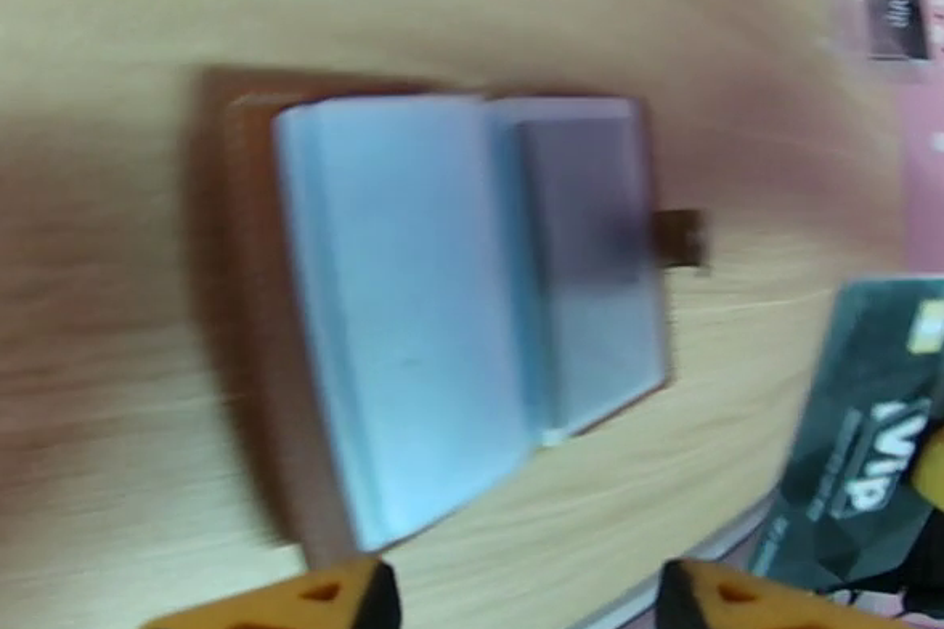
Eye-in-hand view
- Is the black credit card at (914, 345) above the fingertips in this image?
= yes
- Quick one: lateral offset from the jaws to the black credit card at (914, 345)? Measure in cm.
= right by 7.3
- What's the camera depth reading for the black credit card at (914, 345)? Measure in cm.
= 11.2
